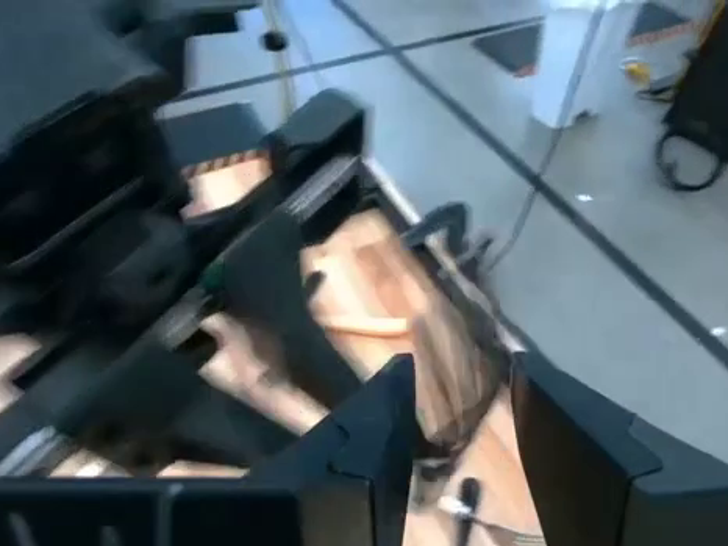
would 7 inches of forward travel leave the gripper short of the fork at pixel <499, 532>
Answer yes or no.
Yes
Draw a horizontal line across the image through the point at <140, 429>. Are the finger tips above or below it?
Above
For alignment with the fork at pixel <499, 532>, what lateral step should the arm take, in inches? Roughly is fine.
Right 2 inches
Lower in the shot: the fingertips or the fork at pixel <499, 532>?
The fork at pixel <499, 532>
